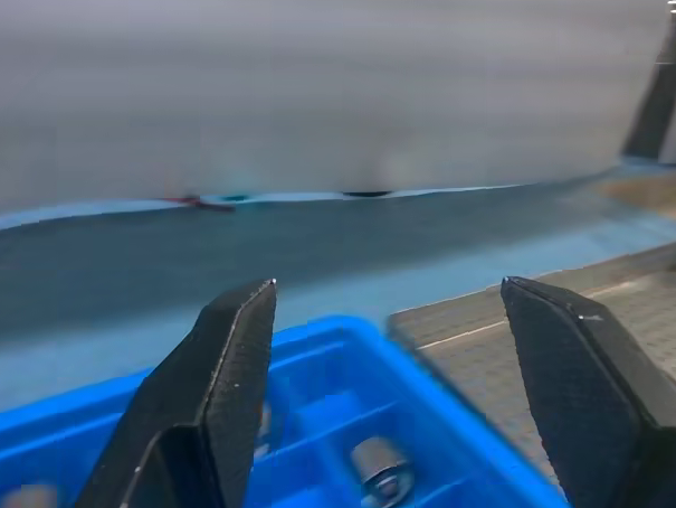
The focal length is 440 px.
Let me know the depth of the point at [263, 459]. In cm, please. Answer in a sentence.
The camera is 21 centimetres from the point at [263, 459].
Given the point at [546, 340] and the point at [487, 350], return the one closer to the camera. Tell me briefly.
The point at [546, 340], it seems.
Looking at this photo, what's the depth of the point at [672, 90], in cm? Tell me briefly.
Depth: 89 centimetres.
